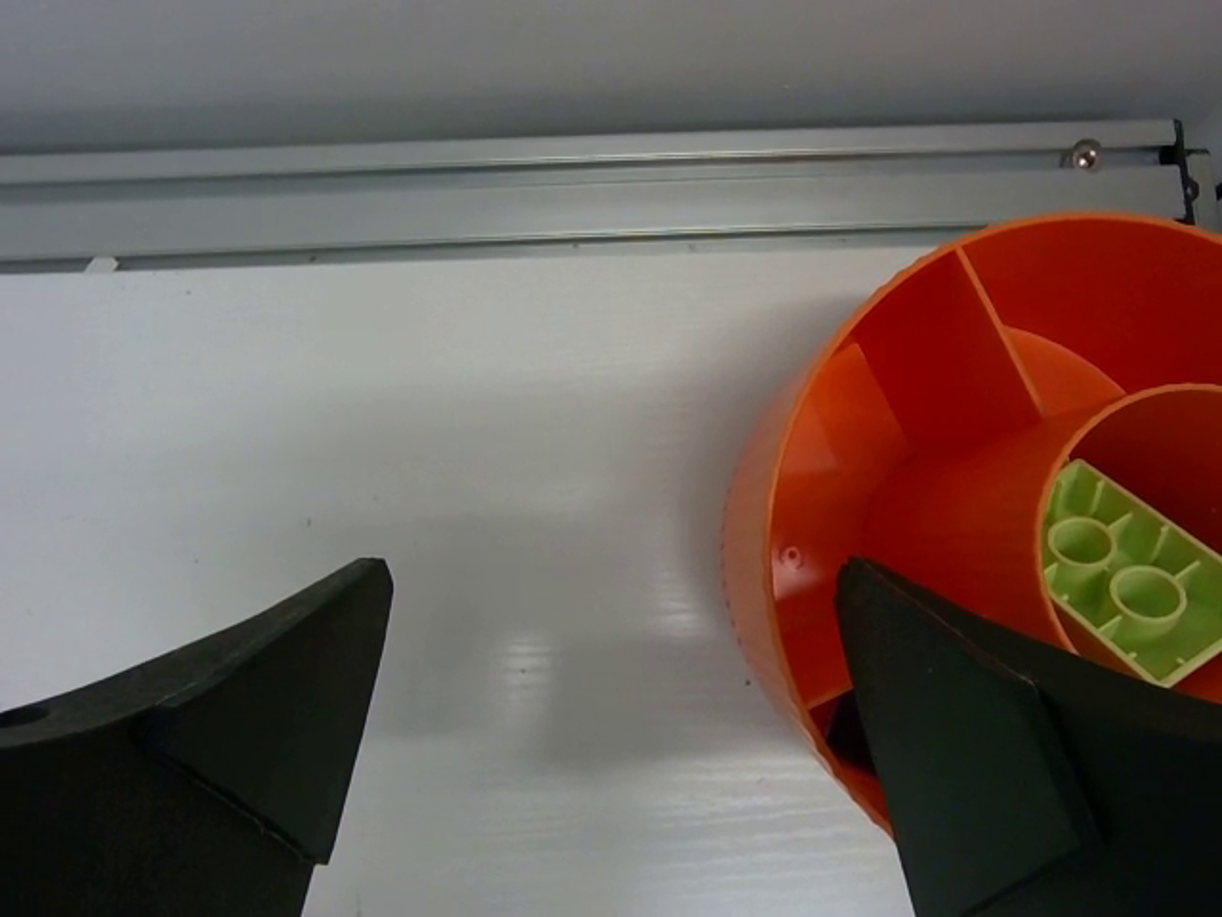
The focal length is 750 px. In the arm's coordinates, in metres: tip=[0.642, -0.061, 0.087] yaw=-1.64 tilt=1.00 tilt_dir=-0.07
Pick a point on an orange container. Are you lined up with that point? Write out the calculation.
Orange container: at (1007, 386)
Going straight down, the gripper lands at: (612, 578)
Offset right in the image: about 0.088 m
Offset up in the image: about 0.041 m
Image right, in the arm's axes = (cos(yaw), sin(yaw)) = (cos(-1.64), sin(-1.64)) = (-0.069, -0.998)
Image up, in the arm's axes = (-sin(yaw), cos(yaw)) = (0.998, -0.069)
Move = offset right * image right + offset up * image up = 0.088 * (-0.069, -0.998) + 0.041 * (0.998, -0.069) = (0.035, -0.091) m
Target = tip + move = (0.642, -0.061) + (0.035, -0.091) = (0.677, -0.152) m
Length of the move = sqrt(0.035^2 + (-0.091)^2) = 0.097 m
Lined up (within 0.02 m)? 0.097 >= 0.02, so no
